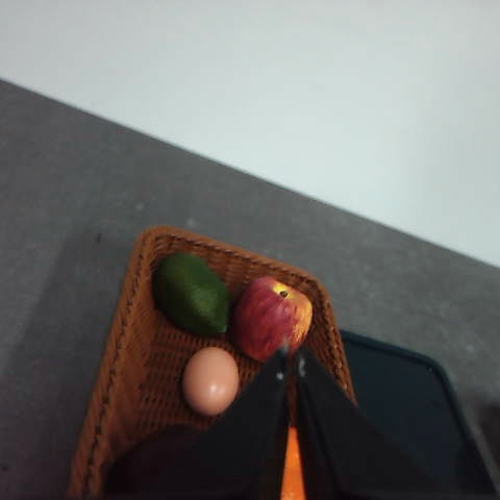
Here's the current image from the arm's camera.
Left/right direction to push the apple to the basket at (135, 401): left.
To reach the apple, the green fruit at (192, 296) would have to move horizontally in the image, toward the right.
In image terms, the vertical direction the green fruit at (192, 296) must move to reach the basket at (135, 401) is down.
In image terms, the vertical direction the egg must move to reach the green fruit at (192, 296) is up.
